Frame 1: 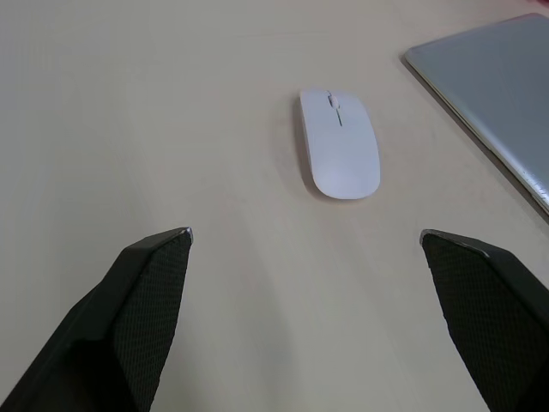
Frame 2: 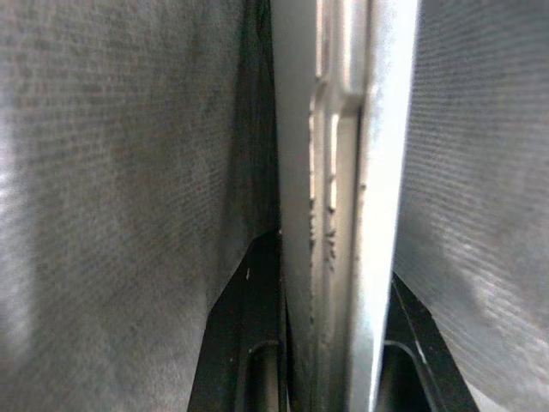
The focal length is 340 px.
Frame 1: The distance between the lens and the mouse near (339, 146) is 259 millimeters.
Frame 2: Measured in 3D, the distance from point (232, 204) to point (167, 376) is 48 millimeters.
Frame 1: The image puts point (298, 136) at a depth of 273 millimeters.
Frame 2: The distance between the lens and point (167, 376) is 83 millimeters.
